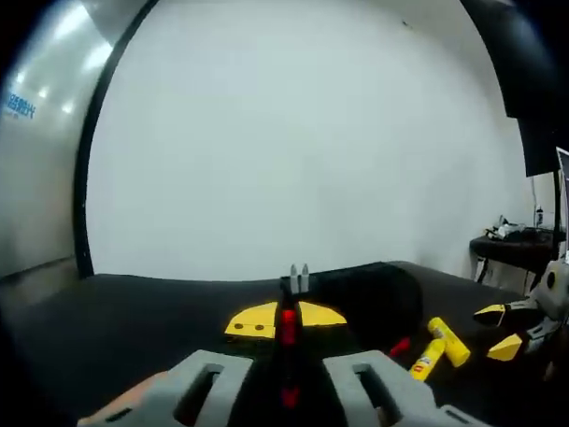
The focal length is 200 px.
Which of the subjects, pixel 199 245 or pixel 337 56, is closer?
pixel 199 245

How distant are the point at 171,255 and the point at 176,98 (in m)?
0.518

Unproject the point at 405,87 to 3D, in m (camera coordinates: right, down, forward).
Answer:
(0.571, -0.605, 0.667)

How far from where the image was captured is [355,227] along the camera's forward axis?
643 mm

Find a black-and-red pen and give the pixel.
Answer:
(288, 337)

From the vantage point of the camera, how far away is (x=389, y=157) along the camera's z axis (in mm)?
656

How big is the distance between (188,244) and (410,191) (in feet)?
2.738

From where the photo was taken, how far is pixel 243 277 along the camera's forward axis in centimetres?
58.0

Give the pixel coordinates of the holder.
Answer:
[366, 292]

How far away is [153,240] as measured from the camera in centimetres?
52.2

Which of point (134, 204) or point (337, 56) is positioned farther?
point (337, 56)

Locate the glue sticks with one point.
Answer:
[448,340]

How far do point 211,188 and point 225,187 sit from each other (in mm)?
43

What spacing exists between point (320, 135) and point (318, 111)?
89 millimetres

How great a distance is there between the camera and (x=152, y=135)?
0.506 metres

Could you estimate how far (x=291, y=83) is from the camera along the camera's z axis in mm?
582

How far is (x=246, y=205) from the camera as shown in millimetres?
574

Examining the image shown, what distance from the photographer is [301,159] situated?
1.965 feet

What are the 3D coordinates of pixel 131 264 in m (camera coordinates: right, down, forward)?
(-0.520, 0.171, 0.505)

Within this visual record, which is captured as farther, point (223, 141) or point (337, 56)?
point (337, 56)
